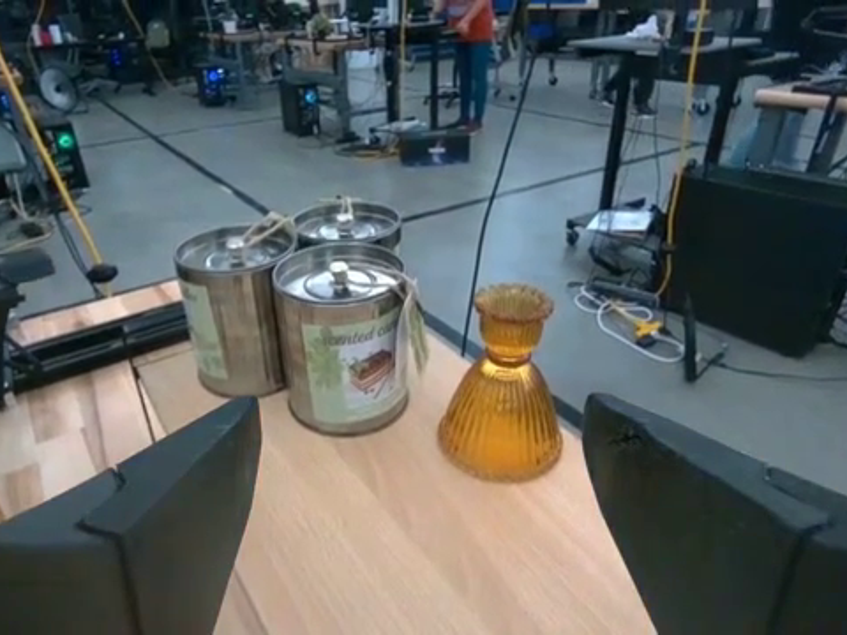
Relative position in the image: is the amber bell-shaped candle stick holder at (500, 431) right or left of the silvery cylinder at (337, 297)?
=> right
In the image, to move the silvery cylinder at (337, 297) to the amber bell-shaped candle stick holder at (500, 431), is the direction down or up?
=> down
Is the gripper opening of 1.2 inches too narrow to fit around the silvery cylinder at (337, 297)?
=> yep
